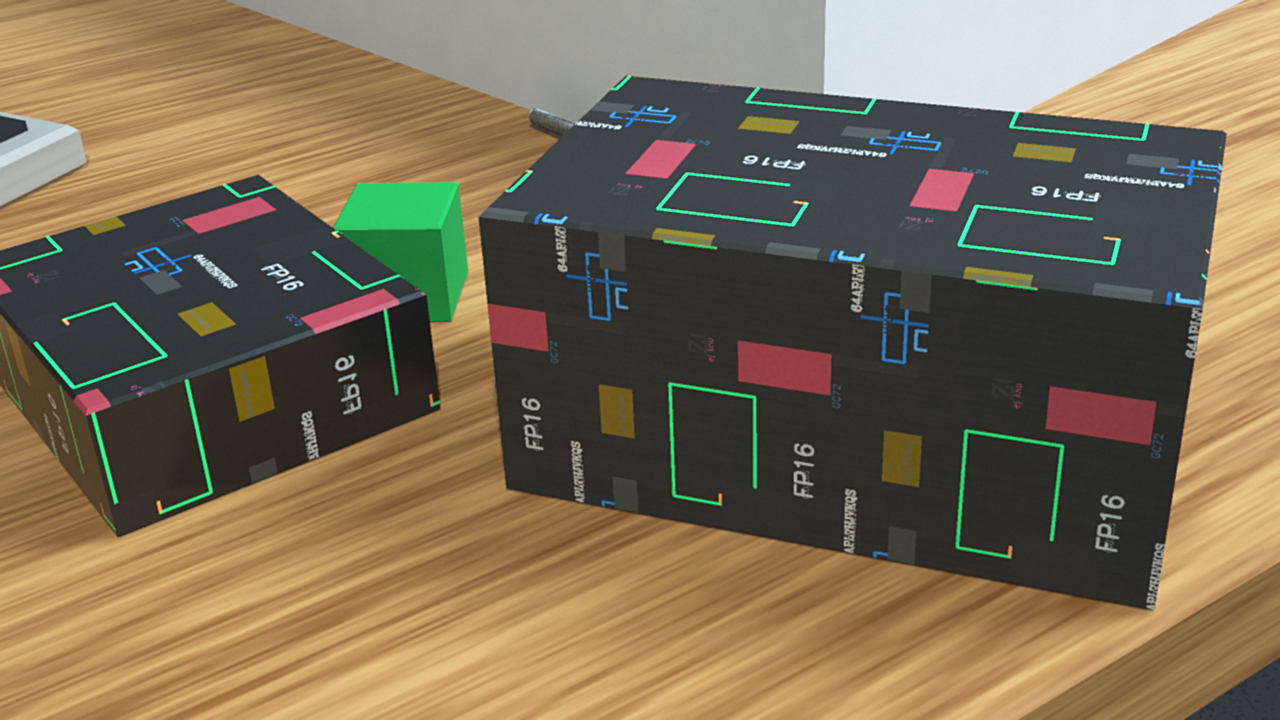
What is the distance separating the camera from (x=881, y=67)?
15.98 inches

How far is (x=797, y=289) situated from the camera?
10.28 inches

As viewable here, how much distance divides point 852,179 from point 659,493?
0.223ft

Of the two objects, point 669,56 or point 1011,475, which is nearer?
point 1011,475

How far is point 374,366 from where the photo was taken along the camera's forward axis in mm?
318

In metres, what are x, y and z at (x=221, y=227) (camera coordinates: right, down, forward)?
(-0.093, -0.029, 0.349)

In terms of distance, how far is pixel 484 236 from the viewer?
27.8cm

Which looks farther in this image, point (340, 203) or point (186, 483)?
point (340, 203)

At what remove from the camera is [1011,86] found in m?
0.454

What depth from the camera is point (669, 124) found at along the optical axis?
0.308m

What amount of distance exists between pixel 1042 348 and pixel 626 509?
87mm

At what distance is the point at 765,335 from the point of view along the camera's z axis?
268 millimetres

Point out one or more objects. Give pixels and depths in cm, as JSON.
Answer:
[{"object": "block", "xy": [413, 236], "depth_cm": 35.5}]

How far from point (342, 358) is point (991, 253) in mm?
131

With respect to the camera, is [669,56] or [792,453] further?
[669,56]

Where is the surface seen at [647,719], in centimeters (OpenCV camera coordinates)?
(0.1, 5.7, 25.1)

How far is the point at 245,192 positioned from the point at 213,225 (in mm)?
18

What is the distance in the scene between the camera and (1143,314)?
0.242 m
